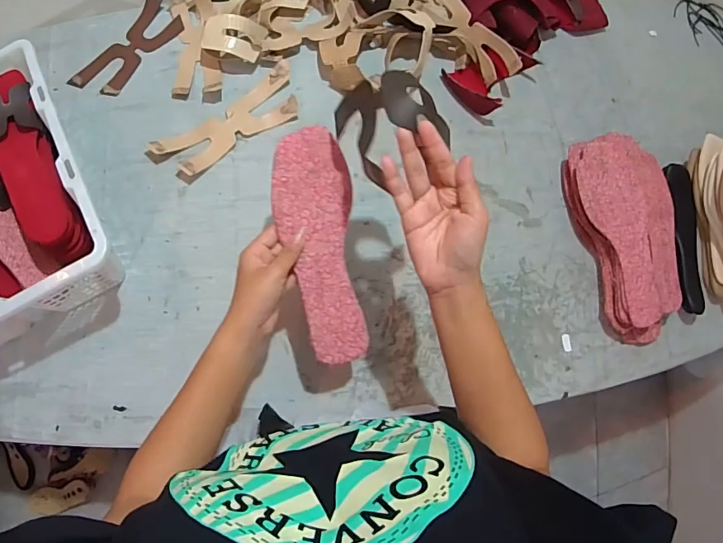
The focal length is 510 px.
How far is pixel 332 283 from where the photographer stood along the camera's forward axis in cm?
51.5

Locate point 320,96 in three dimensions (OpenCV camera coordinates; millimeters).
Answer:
(-54, -244, 686)

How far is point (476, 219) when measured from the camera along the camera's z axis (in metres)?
0.395

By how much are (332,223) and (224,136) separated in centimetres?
24.6

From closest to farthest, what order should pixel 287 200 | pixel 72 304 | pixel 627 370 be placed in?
pixel 287 200, pixel 72 304, pixel 627 370

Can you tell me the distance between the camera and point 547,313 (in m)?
0.663

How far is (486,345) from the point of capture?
409 mm

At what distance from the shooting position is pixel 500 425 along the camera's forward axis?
405 millimetres

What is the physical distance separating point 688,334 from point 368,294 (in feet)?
1.732

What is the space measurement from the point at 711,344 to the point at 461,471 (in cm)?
69.5

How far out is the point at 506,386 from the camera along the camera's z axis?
409 mm

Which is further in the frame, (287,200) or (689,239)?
(689,239)

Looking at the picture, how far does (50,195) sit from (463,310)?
1.481ft

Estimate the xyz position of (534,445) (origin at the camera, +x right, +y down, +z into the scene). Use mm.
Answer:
(154, 151, 405)

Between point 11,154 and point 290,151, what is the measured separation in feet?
1.092

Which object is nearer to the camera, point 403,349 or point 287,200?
point 287,200

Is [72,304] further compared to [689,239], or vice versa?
[689,239]

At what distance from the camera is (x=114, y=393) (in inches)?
22.35

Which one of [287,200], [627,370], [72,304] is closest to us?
[287,200]

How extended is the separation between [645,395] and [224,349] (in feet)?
4.781

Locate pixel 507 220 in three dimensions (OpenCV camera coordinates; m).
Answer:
(0.205, -0.065, 0.688)

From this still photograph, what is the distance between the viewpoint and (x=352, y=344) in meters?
0.518

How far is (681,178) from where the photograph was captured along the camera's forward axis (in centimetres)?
69.0
